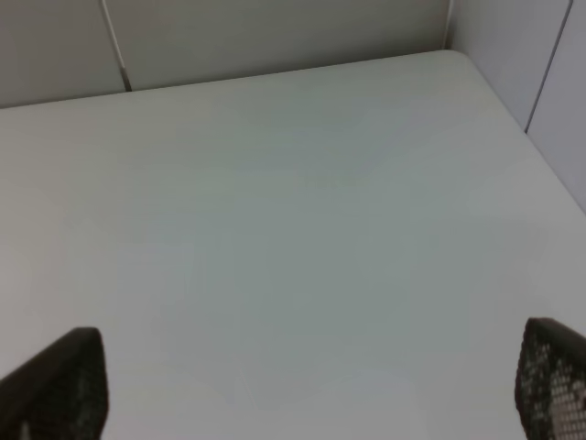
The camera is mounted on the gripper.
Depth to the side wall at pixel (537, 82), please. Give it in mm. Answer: 531 mm
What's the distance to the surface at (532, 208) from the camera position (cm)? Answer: 49.9 cm
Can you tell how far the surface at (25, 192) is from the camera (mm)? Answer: 527 mm
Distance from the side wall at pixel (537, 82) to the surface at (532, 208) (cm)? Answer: 12.5 cm
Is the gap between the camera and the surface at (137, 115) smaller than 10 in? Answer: no
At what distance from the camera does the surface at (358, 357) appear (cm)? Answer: 40.7 cm
